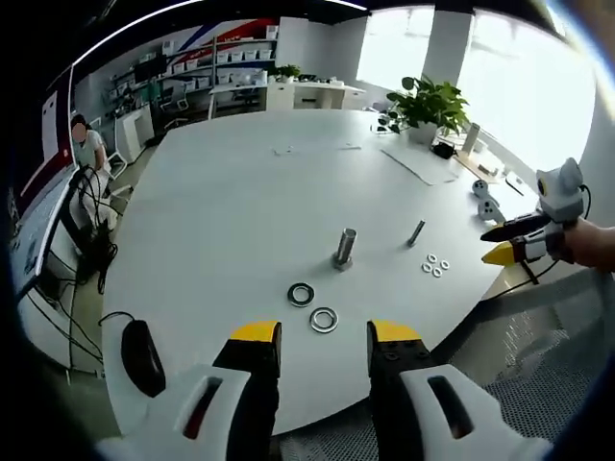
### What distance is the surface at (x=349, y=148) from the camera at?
roughly 63.9 cm

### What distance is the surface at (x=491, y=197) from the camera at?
roughly 51.3 cm

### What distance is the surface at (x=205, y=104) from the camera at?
roughly 344.5 cm

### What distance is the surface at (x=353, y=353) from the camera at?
roughly 21.8 cm

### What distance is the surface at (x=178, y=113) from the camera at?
roughly 298.0 cm

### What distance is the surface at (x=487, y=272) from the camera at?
roughly 32.9 cm

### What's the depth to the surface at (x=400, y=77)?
roughly 243.4 cm

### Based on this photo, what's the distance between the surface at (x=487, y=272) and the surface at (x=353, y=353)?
roughly 34.8 cm

